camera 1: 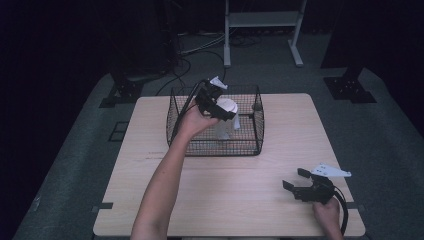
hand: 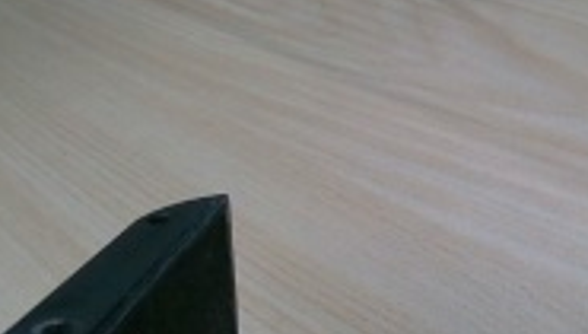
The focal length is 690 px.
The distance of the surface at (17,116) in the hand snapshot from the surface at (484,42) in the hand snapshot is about 155 millimetres.
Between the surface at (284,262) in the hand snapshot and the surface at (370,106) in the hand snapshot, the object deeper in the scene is the surface at (370,106) in the hand snapshot.
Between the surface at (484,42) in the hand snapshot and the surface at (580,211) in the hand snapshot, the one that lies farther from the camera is the surface at (484,42) in the hand snapshot.
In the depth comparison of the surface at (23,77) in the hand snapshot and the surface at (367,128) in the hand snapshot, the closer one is the surface at (367,128) in the hand snapshot.
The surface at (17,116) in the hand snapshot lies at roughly 250 millimetres from the camera.
